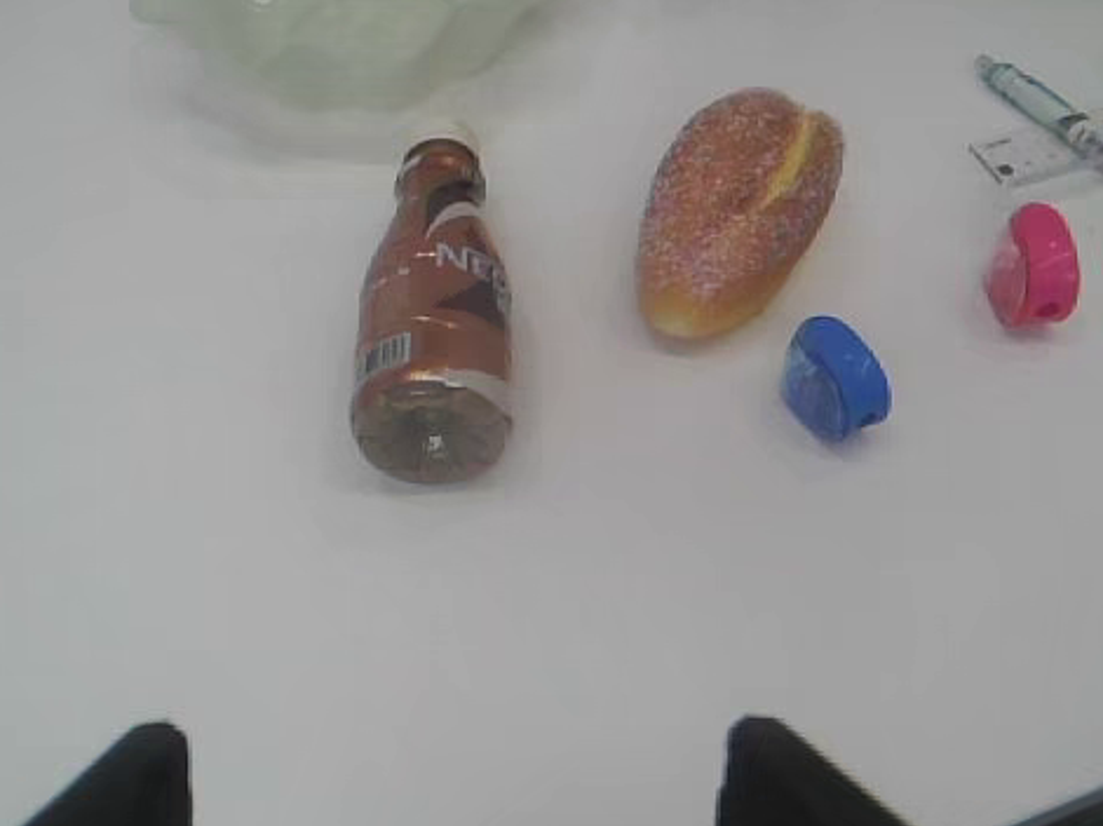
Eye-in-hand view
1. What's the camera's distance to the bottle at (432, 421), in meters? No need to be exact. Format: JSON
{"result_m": 0.40}
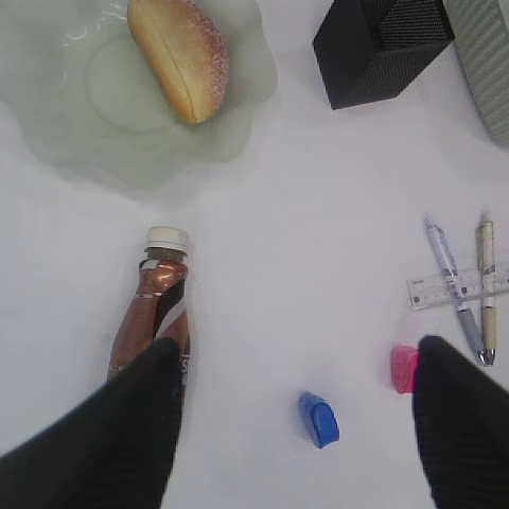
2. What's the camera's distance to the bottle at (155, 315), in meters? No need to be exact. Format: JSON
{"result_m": 0.38}
